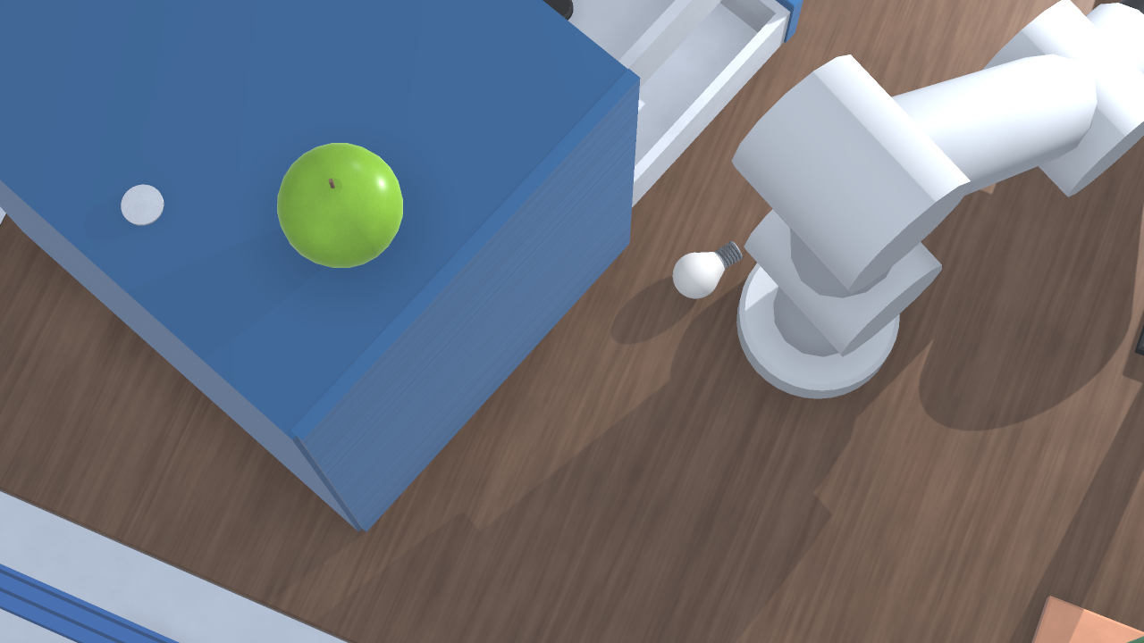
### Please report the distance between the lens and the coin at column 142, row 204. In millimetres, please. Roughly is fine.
1162

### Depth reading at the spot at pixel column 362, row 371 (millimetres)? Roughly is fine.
1135

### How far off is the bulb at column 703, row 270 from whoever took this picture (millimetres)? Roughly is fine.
1462

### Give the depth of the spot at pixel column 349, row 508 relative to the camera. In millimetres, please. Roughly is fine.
1347

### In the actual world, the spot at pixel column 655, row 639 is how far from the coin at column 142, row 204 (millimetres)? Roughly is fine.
514

